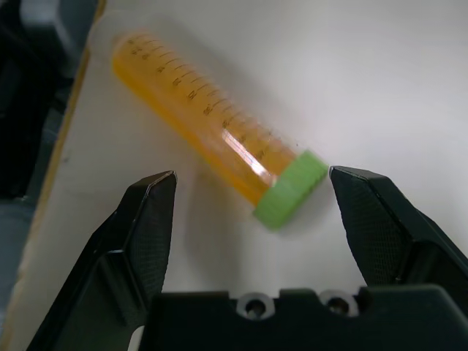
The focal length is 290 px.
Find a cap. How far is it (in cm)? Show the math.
Pixel: (289, 190)
Endpoints: (262, 223), (317, 158)
Size in the image = sqrt((317 - 262)**2 + (223 - 158)**2) = 85 px
Physical size ~ 3.1 cm
Depth = focal length * physical size / size in the image = 290 * 3.1 / 85 = 10.6 cm
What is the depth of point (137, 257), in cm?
6.5
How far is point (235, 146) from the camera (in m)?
0.11
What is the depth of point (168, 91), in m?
0.12
